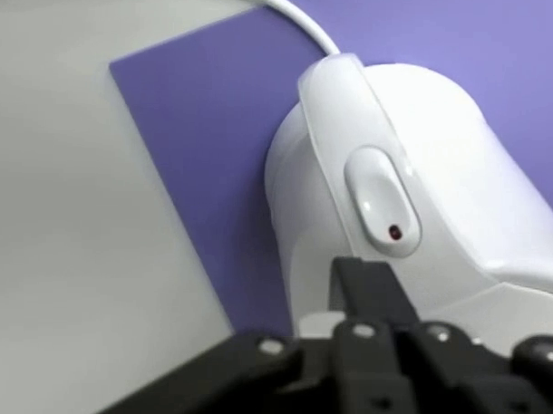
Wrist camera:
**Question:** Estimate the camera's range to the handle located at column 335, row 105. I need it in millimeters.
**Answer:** 245 millimeters

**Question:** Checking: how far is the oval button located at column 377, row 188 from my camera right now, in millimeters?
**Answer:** 218 millimeters

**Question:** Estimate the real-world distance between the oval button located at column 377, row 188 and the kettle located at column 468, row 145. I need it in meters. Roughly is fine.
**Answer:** 0.08 meters

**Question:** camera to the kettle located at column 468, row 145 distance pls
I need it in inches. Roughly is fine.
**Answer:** 11 inches

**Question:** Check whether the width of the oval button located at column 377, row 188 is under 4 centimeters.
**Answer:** yes

